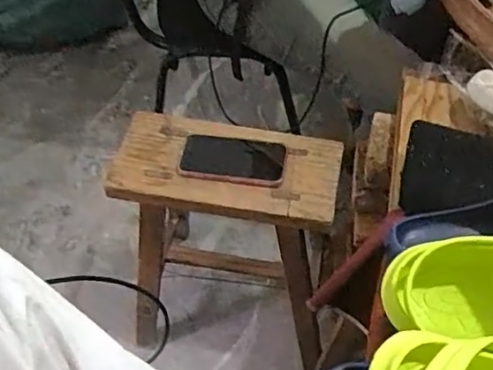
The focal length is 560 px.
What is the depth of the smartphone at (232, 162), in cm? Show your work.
Edges: (182, 152), (283, 166)
Physical span across the view ≈ 15.7 cm
Span in pixels = sqrt((283 - 182)^2 + (166 - 152)^2) = 102 px
Depth = focal length * physical span / span in pixels = 560 * 15.7 / 102 = 86.2 cm
